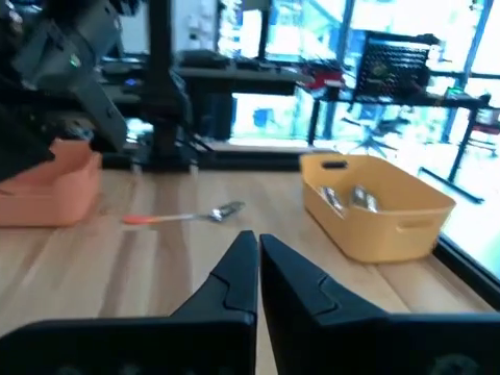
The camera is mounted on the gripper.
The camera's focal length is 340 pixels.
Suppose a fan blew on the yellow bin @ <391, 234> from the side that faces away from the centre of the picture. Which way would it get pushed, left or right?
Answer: left
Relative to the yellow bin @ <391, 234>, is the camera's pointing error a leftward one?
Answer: yes
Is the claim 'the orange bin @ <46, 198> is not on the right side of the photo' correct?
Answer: yes
